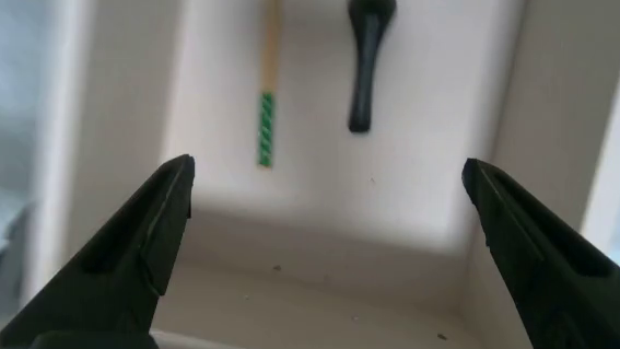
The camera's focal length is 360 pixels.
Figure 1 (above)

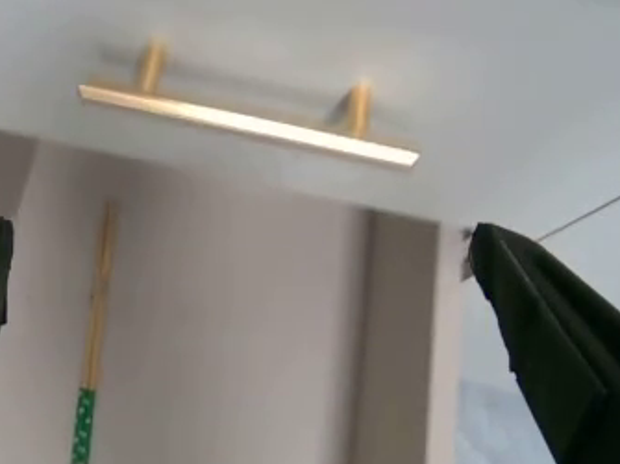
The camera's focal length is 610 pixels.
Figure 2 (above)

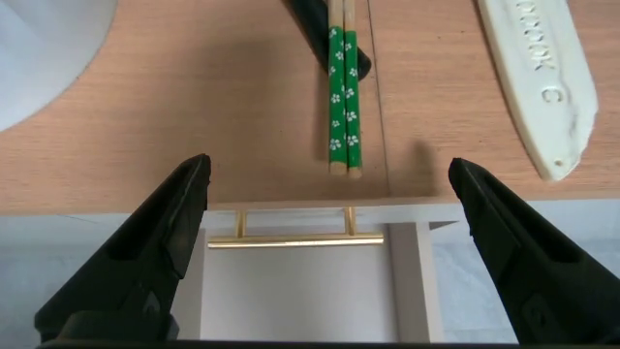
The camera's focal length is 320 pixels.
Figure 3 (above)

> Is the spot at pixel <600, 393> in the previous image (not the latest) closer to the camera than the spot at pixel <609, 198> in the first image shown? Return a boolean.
true
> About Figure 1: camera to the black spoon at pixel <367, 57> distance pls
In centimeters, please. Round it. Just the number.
34
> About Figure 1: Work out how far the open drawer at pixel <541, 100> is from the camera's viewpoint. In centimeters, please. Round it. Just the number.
28
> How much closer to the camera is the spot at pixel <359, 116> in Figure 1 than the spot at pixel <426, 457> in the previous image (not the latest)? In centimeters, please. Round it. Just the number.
6
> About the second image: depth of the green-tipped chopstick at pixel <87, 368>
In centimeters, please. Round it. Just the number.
47
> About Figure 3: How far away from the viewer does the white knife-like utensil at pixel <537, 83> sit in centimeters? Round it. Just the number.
17
